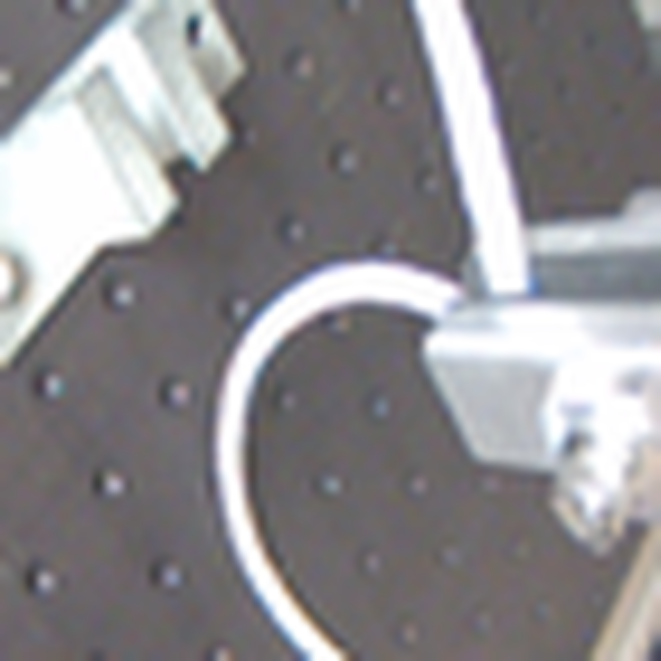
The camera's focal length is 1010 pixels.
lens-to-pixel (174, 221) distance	25.2 centimeters
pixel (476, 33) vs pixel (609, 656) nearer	pixel (476, 33)
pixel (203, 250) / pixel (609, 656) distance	21.5 centimeters
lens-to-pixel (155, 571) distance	25.2 centimeters
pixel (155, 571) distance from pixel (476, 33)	16.7 centimeters
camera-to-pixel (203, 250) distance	25.8 centimeters
